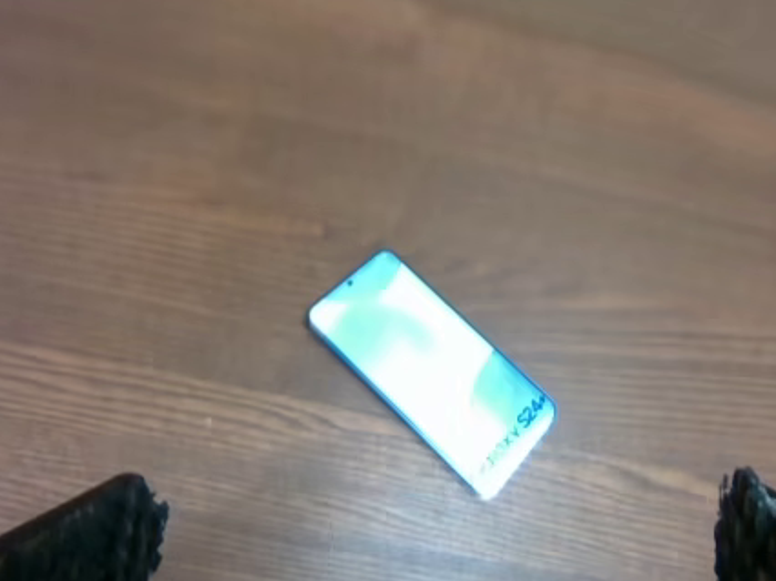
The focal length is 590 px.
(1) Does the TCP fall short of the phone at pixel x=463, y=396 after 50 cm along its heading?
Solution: no
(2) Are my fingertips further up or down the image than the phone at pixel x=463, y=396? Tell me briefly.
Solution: The fingertips are further down in the image.
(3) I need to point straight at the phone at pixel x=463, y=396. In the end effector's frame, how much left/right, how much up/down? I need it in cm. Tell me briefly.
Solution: Move 1.1 cm to the right and 14.3 cm down.
